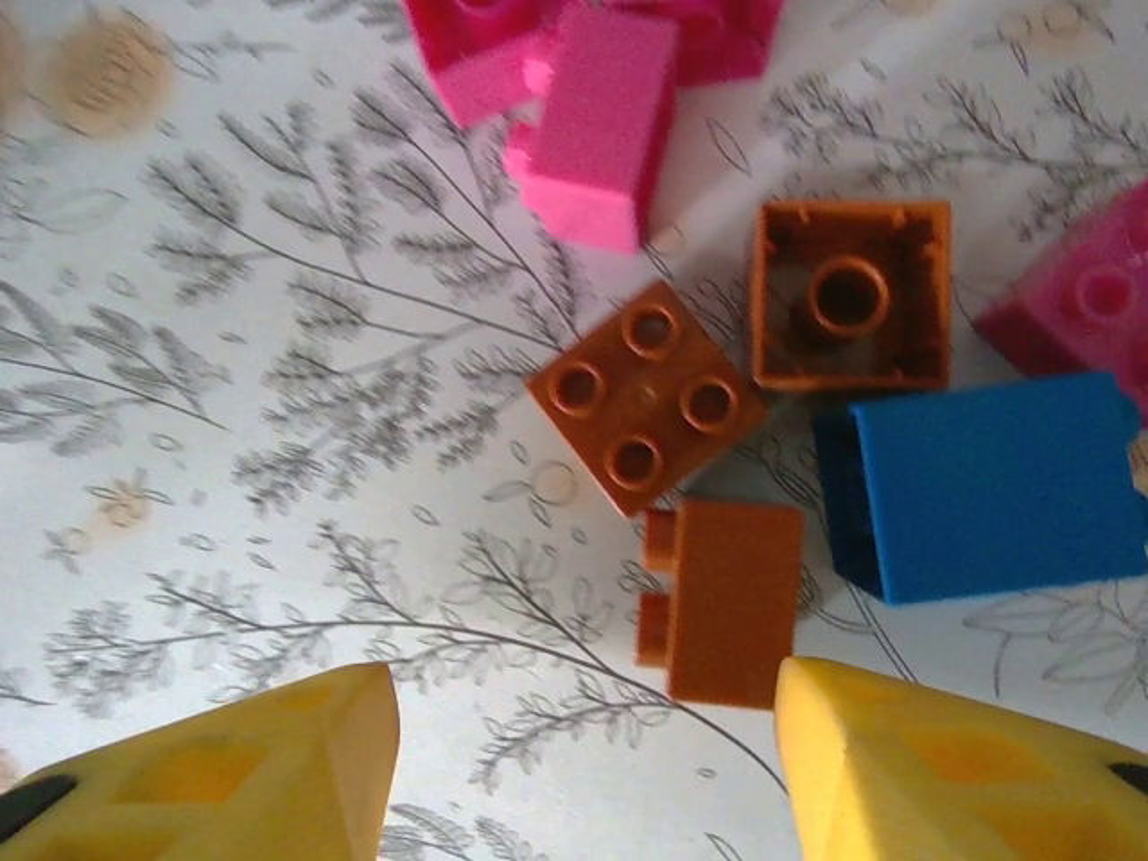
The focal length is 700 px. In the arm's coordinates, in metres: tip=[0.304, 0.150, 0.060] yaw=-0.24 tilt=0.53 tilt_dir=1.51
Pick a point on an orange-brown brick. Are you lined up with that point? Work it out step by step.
Orange-brown brick: pixel (648, 399)
Spot straight below the gripper: (611, 627)
Offset right in the picture ≈ 0.009 m
Offset up in the picture ≈ 0.042 m
Picture right, in the arm's axes = (cos(yaw), sin(yaw)) = (cos(-0.24), sin(-0.24)) = (0.971, -0.238)
Picture up, in the arm's axes = (-sin(yaw), cos(yaw)) = (0.238, 0.971)
Move = offset right × picture right + offset up × picture up = 0.009 × (0.971, -0.238) + 0.042 × (0.238, 0.971) = (0.019, 0.039) m
New position = tip + move = (0.304, 0.150) + (0.019, 0.039) = (0.323, 0.189) m
Distance to move = √(0.019² + 0.039²) = 0.043 m
Lined up (within 0.02 m)? 0.043 ≥ 0.02, so no
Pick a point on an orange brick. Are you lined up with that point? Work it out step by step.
Orange brick: pixel (851, 277)
Spot straight below the gripper: (611, 627)
Offset right in the picture ≈ 0.043 m
Offset up in the picture ≈ 0.063 m
Picture right, in the arm's axes = (cos(yaw), sin(yaw)) = (cos(-0.24), sin(-0.24)) = (0.971, -0.238)
Picture up, in the arm's axes = (-sin(yaw), cos(yaw)) = (0.238, 0.971)
Move = offset right × picture right + offset up × picture up = 0.043 × (0.971, -0.238) + 0.063 × (0.238, 0.971) = (0.057, 0.051) m
New position = tip + move = (0.304, 0.150) + (0.057, 0.051) = (0.361, 0.201) m
Distance to move = √(0.057² + 0.051²) = 0.076 m
Lined up (within 0.02 m)? 0.076 ≥ 0.02, so no
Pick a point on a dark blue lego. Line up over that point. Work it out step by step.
Dark blue lego: pixel (978, 492)
Spot straight below the gripper: (611, 627)
Offset right in the picture ≈ 0.059 m
Offset up in the picture ≈ 0.026 m
Picture right, in the arm's axes = (cos(yaw), sin(yaw)) = (cos(-0.24), sin(-0.24)) = (0.971, -0.238)
Picture up, in the arm's axes = (-sin(yaw), cos(yaw)) = (0.238, 0.971)
Move = offset right × picture right + offset up × picture up = 0.059 × (0.971, -0.238) + 0.026 × (0.238, 0.971) = (0.063, 0.011) m
New position = tip + move = (0.304, 0.150) + (0.063, 0.011) = (0.367, 0.161) m
Distance to move = √(0.063² + 0.011²) = 0.064 m
Already lined up (within 0.02 m)? 0.064 ≥ 0.02, so no
